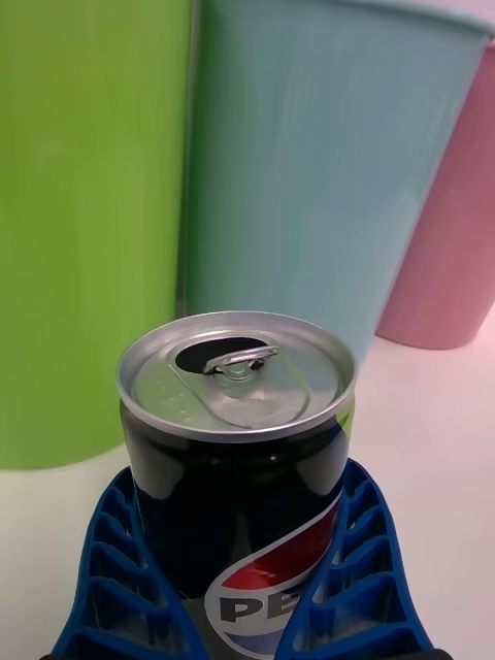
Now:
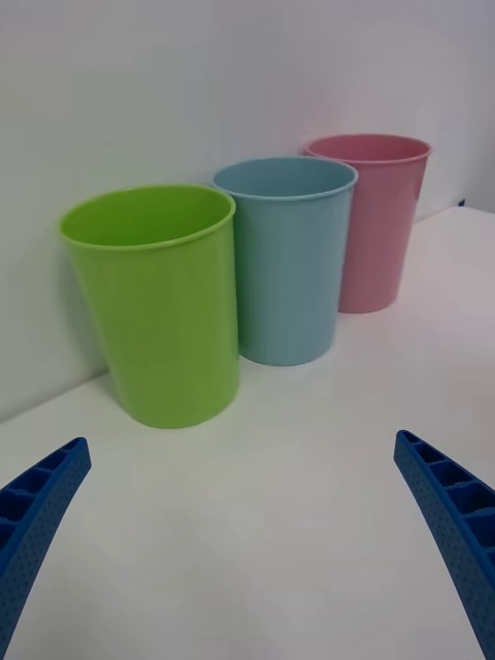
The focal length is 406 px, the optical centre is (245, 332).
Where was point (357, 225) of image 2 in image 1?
[454, 177]
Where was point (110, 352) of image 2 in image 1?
out of view
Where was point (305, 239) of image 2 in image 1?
[353, 124]
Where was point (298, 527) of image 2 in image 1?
out of view
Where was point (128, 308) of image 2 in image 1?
out of view
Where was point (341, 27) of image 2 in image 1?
out of view
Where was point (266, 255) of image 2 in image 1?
[260, 146]
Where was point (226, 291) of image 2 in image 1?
[129, 177]
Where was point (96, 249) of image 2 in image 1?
out of view
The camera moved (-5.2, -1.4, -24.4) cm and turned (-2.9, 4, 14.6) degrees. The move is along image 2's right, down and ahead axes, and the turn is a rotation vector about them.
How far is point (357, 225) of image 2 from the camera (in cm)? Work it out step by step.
Match in image 1: (454, 177)
Lens distortion: small
With the camera's turn undone = (454, 177) rotated by (2.9, -4, -14.6) degrees = (377, 114)
Parallax in y = 114 - 225 = -111 px
Pixels from centre = 114 - 332 = -218 px
Depth = (focal length * move down - pixels from centre * move ahead) / parallax = (406 * (-1.4) - (-218) * (-24.4)) / (-111) = (-568.4 - 5319.2) / (-111) = -5887.6 / (-111) = 53.0 cm
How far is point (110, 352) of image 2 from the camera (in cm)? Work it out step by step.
Match in image 1: out of view, so can't triangulate
Estimated depth ~ 40.3 cm
